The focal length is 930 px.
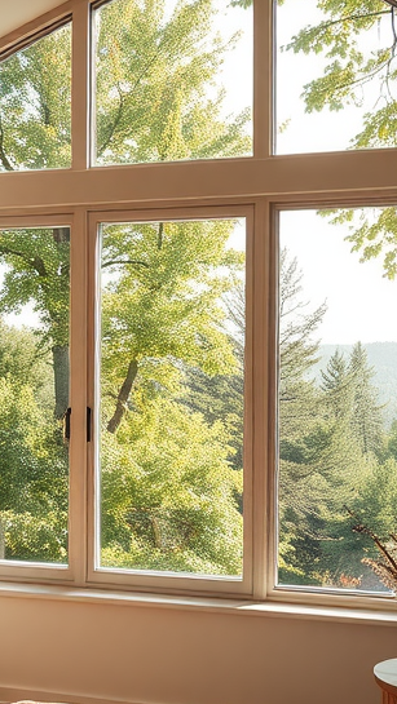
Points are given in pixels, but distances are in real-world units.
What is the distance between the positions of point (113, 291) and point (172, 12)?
128 cm

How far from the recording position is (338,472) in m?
4.01

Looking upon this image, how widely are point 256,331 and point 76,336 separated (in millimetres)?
862

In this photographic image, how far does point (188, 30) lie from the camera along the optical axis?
4307 millimetres

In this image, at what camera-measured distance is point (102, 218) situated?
4377mm

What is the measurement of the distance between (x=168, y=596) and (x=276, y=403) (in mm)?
1001

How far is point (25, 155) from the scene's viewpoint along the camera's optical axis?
14.7 ft

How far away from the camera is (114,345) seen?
4.35 m

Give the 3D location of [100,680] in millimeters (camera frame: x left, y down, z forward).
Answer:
(449, 1501, 4171)

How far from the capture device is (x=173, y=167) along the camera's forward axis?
4197mm

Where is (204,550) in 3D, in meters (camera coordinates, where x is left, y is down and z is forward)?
(-0.03, 0.90, 4.18)

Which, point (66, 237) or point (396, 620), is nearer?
point (396, 620)

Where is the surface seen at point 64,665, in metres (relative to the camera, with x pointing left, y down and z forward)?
(0.62, 1.45, 4.23)

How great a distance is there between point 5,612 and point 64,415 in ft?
3.18

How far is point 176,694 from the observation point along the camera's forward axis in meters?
4.06

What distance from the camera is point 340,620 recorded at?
12.5ft

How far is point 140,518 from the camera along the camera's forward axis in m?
4.28

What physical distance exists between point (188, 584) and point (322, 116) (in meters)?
2.14

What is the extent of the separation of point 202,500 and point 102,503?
1.62ft
